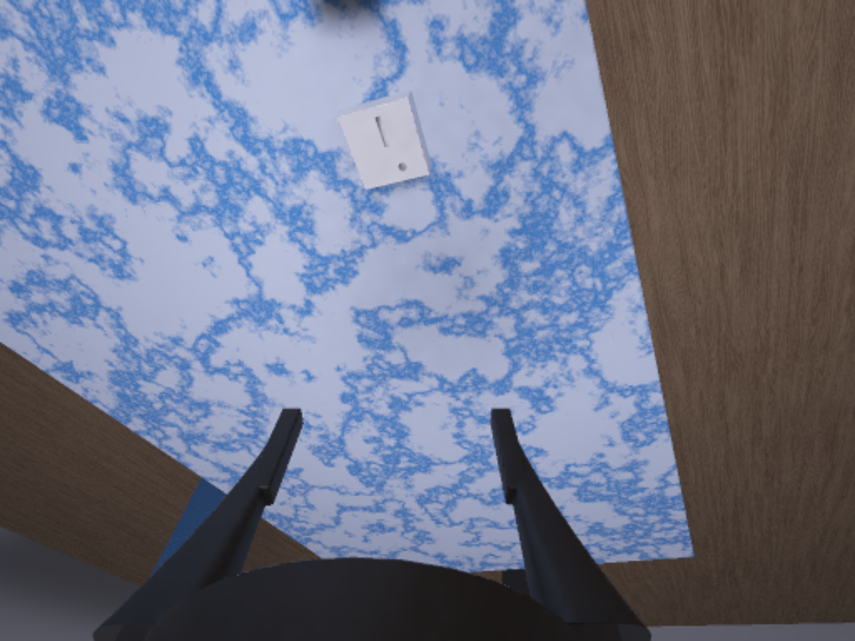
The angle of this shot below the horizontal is 48 deg.
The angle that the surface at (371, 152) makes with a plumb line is 90 deg.
